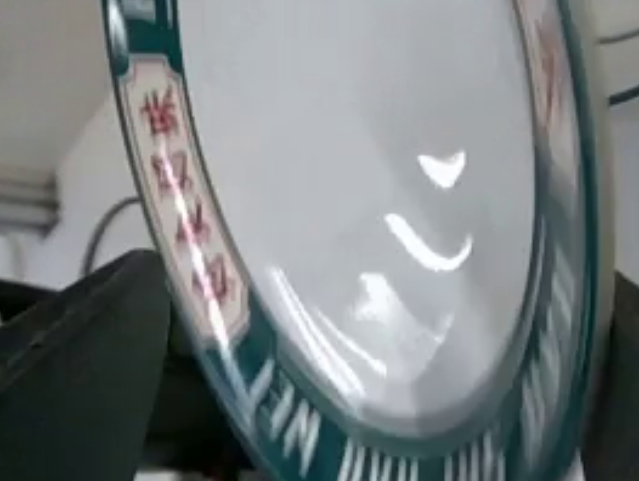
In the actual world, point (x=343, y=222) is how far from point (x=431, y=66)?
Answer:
2 inches
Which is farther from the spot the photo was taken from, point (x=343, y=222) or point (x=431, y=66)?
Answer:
point (x=343, y=222)
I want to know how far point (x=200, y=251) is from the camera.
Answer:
10 inches
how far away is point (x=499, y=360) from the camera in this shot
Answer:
6 inches
